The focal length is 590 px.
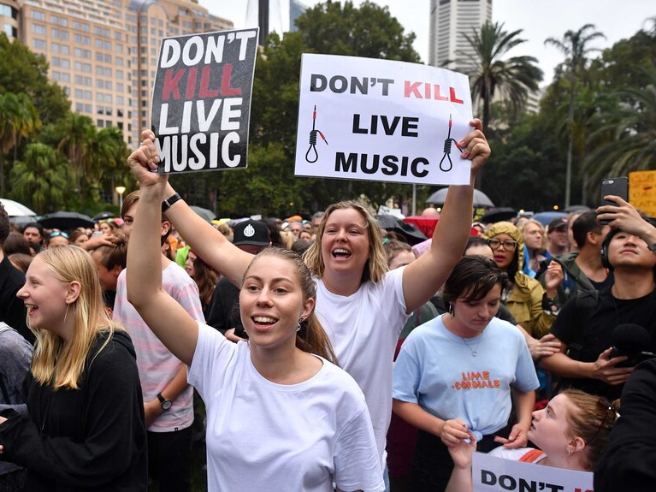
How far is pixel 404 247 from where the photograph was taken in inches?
176

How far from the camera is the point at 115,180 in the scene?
133 ft

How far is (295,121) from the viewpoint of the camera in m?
32.1

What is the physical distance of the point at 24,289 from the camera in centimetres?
254

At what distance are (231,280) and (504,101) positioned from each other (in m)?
39.0

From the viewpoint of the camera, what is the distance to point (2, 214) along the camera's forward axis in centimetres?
401

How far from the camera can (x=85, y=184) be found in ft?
126

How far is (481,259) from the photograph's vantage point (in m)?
3.13

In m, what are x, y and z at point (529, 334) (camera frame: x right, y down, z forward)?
(1.61, 0.71, 4.77)

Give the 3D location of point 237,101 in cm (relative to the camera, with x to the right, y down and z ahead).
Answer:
(-41, -65, 265)

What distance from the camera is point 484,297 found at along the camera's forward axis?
298 cm

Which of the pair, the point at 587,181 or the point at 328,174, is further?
the point at 587,181

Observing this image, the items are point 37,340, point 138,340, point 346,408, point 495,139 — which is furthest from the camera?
point 495,139

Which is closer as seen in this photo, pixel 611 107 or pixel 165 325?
pixel 165 325

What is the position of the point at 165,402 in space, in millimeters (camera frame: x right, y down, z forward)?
(-961, 925, 3485)

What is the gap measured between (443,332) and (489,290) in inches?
12.9

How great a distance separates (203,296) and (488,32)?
36.2 metres

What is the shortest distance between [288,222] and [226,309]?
481 inches

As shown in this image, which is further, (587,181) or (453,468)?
(587,181)

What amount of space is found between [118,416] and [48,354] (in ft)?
1.54

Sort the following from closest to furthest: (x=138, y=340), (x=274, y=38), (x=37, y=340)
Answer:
1. (x=37, y=340)
2. (x=138, y=340)
3. (x=274, y=38)

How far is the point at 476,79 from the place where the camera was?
38431 millimetres

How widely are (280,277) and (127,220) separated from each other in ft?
7.46
